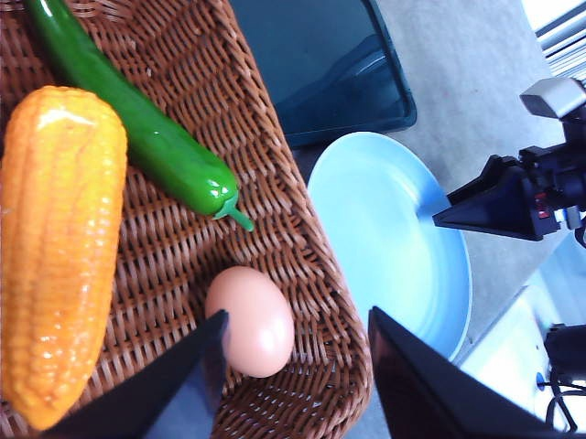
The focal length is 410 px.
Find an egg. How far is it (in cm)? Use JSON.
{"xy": [257, 342], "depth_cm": 21.1}
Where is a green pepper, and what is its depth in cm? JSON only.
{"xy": [186, 169], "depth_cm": 21.9}
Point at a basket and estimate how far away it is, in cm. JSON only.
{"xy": [181, 49], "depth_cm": 25.0}
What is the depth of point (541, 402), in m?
0.473
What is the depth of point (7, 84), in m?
0.209
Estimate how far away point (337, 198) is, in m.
0.348
